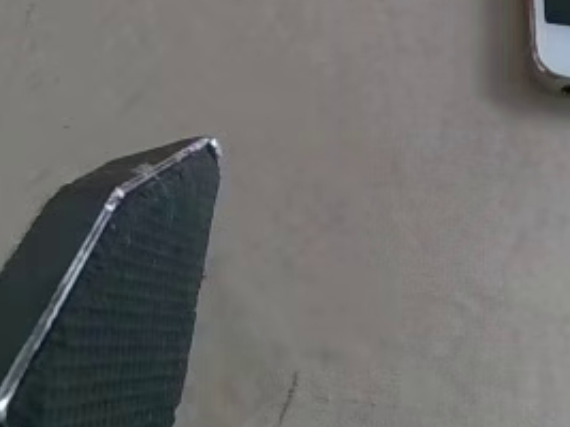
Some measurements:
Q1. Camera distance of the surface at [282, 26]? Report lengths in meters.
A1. Roughly 0.188 m from the viewpoint.

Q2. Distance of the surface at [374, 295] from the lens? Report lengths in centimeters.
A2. About 16.5 cm from the camera.

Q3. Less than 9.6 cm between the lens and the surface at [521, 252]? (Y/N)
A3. N.

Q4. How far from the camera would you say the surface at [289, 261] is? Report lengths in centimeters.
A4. Roughly 16.6 cm from the viewpoint.

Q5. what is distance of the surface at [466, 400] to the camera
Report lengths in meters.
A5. Its depth is about 0.158 m.

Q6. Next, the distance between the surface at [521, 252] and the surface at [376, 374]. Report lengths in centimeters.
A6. Best guess: 3.9 cm.

